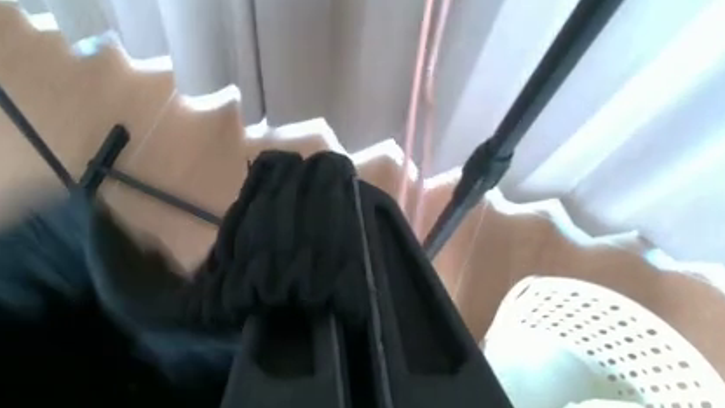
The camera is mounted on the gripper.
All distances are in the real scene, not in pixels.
* **distance from the spot at (534, 335) to the spot at (619, 53):** 59 cm
* **line length the spot at (373, 40) to the spot at (720, 361):** 104 cm
* **the spot at (460, 265) / the spot at (591, 20) distance:** 104 cm
* **range to the spot at (619, 53):** 89 cm
